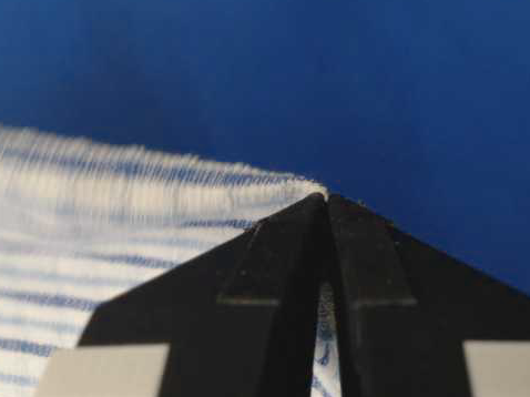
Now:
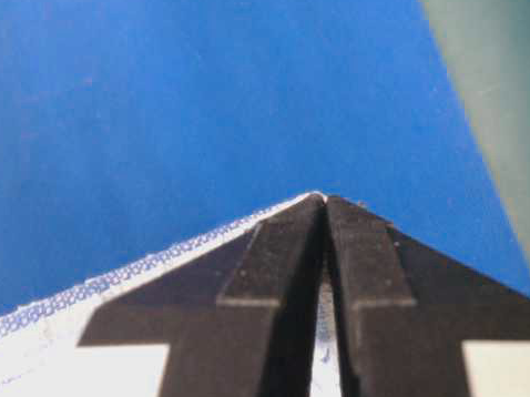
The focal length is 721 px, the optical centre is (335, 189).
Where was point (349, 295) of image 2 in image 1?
on the gripper
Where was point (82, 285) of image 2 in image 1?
hidden
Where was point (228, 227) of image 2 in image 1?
hidden
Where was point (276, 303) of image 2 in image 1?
on the gripper
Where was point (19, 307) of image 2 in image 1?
hidden
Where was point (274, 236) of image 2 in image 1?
on the gripper
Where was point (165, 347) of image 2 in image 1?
on the gripper
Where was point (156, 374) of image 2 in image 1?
on the gripper
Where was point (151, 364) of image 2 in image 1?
on the gripper
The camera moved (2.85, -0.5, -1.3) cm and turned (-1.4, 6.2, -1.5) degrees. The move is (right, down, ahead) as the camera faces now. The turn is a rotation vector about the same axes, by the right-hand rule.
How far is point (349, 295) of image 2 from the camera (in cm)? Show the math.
Match in image 1: it moves with the camera, so can't triangulate
Depth ≈ 9.8 cm
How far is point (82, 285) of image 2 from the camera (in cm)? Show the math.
Match in image 1: hidden, so can't triangulate
Depth ≈ 29.7 cm
